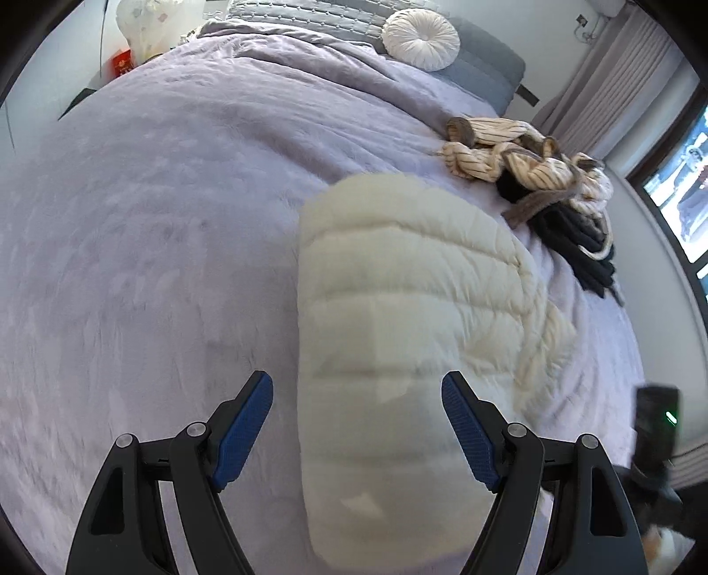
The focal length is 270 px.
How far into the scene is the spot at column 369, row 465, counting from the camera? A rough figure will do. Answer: 11 cm, roughly.
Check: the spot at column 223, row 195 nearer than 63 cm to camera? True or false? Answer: true
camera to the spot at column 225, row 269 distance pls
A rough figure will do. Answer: Maybe 23 cm.
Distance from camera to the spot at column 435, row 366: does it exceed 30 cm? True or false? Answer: false
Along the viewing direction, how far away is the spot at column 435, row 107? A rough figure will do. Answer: The camera is 61 cm from the spot at column 435, row 107.
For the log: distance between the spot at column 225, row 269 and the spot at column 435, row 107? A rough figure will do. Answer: I get 72 cm.
